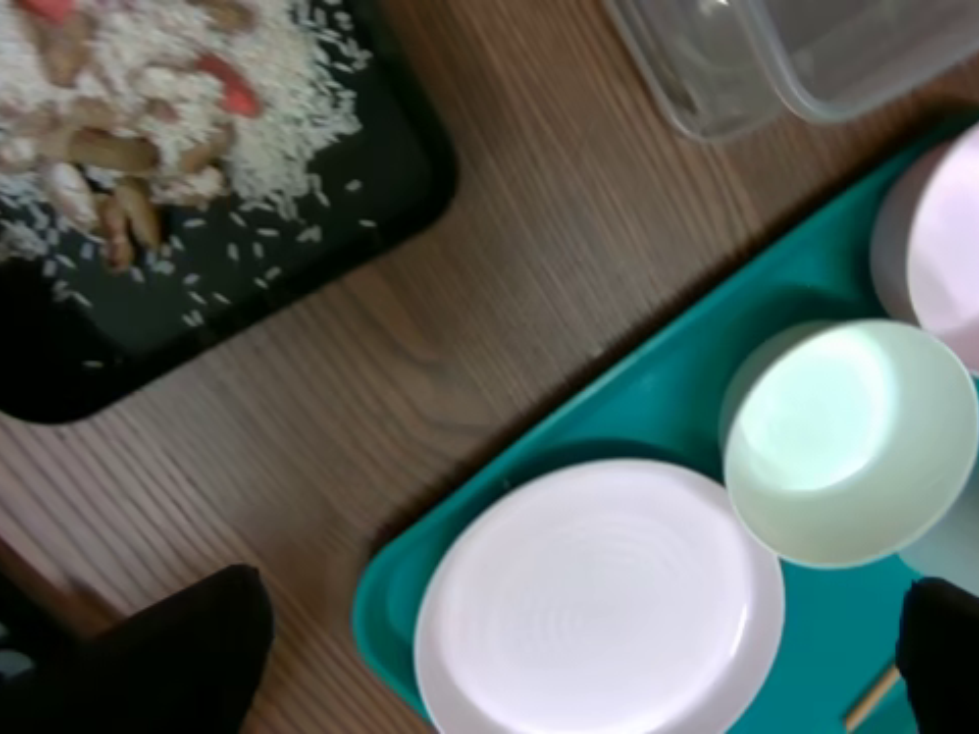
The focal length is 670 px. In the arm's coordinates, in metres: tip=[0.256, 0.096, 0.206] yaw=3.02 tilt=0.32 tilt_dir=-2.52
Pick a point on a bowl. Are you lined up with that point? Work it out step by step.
Bowl: pixel (851, 414)
Spot straight below the gripper: (472, 333)
Gap right in the image ≈ 0.184 m
Gap up in the image ≈ -0.044 m
Image right, in the arm's axes = (cos(yaw), sin(yaw)) = (cos(3.02), sin(3.02)) = (-0.993, 0.121)
Image up, in the arm's axes = (-sin(yaw), cos(yaw)) = (-0.121, -0.993)
Move = gap right * image right + gap up * image up = 0.184 * (-0.993, 0.121) + (-0.044) * (-0.121, -0.993) = (-0.177, 0.066) m
Target = tip + move = (0.256, 0.096) + (-0.177, 0.066) = (0.079, 0.162) m
Length of the move = sqrt((-0.177)^2 + 0.066^2) = 0.189 m
Lined up (within 0.02 m)? 0.189 >= 0.02, so no
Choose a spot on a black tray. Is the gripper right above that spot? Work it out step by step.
Black tray: pixel (52, 357)
Spot straight below the gripper: (472, 333)
Gap right in the image ≈ -0.163 m
Gap up in the image ≈ -0.003 m
Image right, in the arm's axes = (cos(yaw), sin(yaw)) = (cos(3.02), sin(3.02)) = (-0.993, 0.121)
Image up, in the arm's axes = (-sin(yaw), cos(yaw)) = (-0.121, -0.993)
Move = gap right * image right + gap up * image up = -0.163 * (-0.993, 0.121) + (-0.003) * (-0.121, -0.993) = (0.162, -0.017) m
Target = tip + move = (0.256, 0.096) + (0.162, -0.017) = (0.418, 0.079) m
Length of the move = sqrt(0.162^2 + (-0.017)^2) = 0.163 m
Lined up (within 0.02 m)? 0.163 >= 0.02, so no
